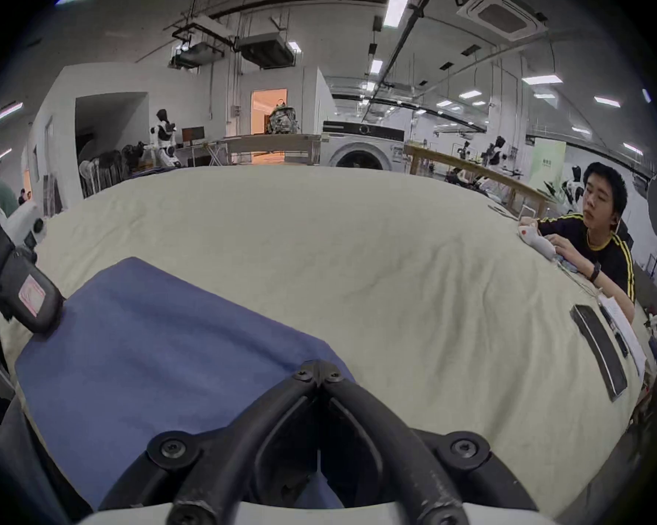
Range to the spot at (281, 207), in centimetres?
36.3 cm
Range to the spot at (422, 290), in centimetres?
19.2 cm
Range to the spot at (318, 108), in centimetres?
528.3 cm
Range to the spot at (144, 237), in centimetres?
24.3 cm
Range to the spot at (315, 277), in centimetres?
20.0 cm
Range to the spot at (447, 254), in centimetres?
26.2 cm
